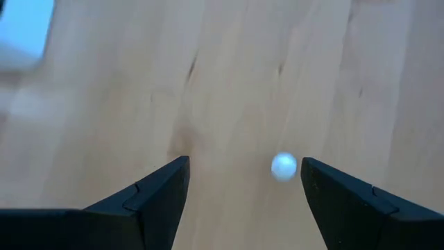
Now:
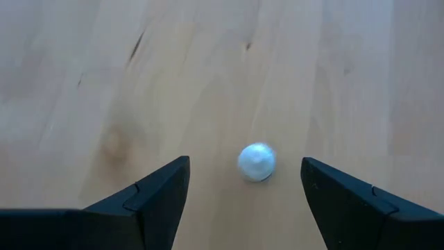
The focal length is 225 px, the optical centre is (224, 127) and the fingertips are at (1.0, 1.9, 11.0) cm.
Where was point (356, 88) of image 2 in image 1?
[367, 109]
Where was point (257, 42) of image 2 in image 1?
[287, 67]
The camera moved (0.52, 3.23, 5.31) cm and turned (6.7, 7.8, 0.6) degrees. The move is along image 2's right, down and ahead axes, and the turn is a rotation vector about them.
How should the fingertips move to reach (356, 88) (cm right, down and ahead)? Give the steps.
In image 1: (367, 109)
Lens distortion: small
Without the rotation = (367, 109) rotated by (-6.7, -7.8, -0.6) degrees = (327, 135)
Parallax in y = 135 - 88 = 47 px
Pixels from centre = 135 - 127 = 8 px
Depth = (focal length * move down - pixels from centre * move ahead) / parallax = (225 * 3.23 - 8 * 5.31) / 47 = (726.75 - 42.48) / 47 = 684.27 / 47 = 14.6 cm
Right of the camera = (x - centre x) * depth / focal length = (356 - 224) * 14.6 / 225 = 8.6 cm
Down from the camera = (y - centre y) * depth / focal length = (88 - 127) * 14.6 / 225 = -2.5 cm
Offset = (right, down, depth) - fingertips = (8.6, -2.5, 14.6) - (1.0, 1.9, 11.0) = (7.6, -4.4, 3.6) cm
Between the fingers? no
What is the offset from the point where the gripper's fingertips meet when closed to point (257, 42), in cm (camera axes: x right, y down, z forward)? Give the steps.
In image 1: (287, 67)
Lens distortion: small
Without the rotation = (287, 67) rotated by (-6.7, -7.8, -0.6) degrees = (253, 95)
Parallax in y = 95 - 42 = 53 px
Pixels from centre = 95 - 127 = -32 px
Depth = (focal length * move down - pixels from centre * move ahead) / parallax = (225 * 3.23 - (-32) * 5.31) / 53 = (726.75 - (-169.92)) / 53 = 896.67 / 53 = 16.9 cm
Right of the camera = (x - centre x) * depth / focal length = (257 - 224) * 16.9 / 225 = 2.5 cm
Down from the camera = (y - centre y) * depth / focal length = (42 - 127) * 16.9 / 225 = -6.4 cm
Offset = (right, down, depth) - fingertips = (2.5, -6.4, 16.9) - (1.0, 1.9, 11.0) = (1.5, -8.3, 5.9) cm
Between the fingers? no
